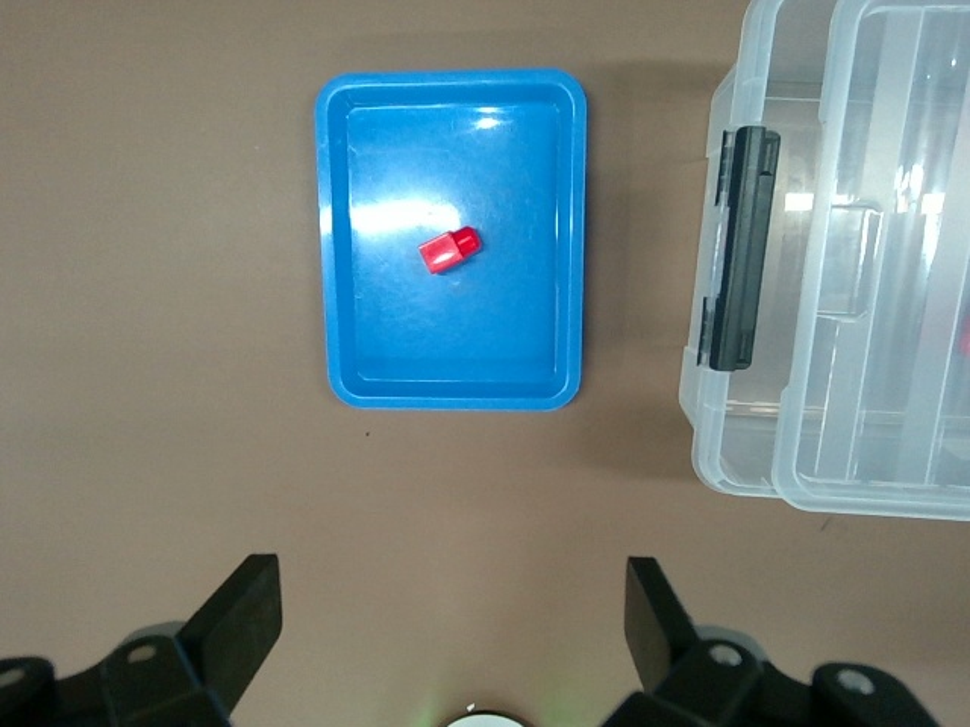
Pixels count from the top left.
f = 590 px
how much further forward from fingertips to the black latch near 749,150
273 millimetres
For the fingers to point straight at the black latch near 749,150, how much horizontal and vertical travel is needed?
right 196 millimetres, then up 197 millimetres
